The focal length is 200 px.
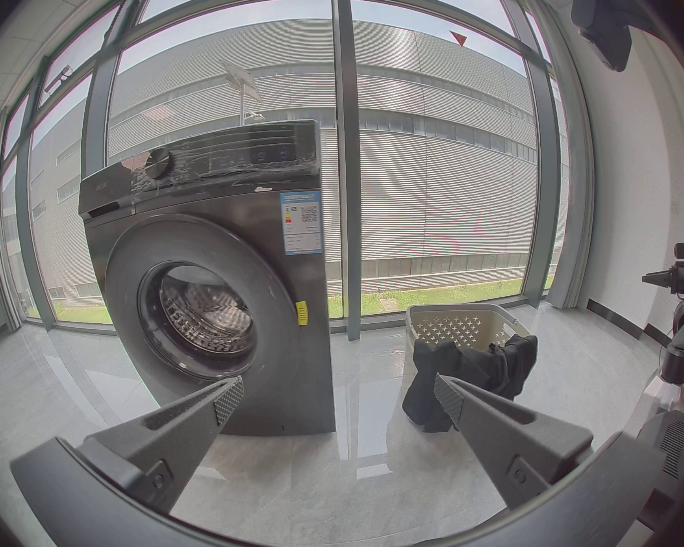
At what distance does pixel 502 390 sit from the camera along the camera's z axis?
1.398 ft

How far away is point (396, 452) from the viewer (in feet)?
1.605

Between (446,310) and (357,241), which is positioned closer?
(446,310)

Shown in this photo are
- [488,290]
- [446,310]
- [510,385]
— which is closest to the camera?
[510,385]

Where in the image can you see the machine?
(217, 283)

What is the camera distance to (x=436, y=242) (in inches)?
44.07

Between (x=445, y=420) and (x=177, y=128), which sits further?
(x=177, y=128)

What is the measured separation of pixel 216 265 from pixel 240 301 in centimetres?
10.0

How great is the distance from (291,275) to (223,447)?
25.29 inches

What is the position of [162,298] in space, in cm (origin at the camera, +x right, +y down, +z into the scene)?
(-42.3, 5.8, 38.0)

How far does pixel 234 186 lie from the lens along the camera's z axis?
0.301 m

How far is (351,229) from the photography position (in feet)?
2.876

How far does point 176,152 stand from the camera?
0.870ft

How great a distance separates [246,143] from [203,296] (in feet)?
1.057

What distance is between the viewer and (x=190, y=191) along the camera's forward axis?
0.288 m

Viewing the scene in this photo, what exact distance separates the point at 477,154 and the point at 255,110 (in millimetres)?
1224

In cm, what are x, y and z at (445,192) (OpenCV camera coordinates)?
(58.1, -45.2, 102.9)

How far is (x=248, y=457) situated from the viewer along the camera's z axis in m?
0.456
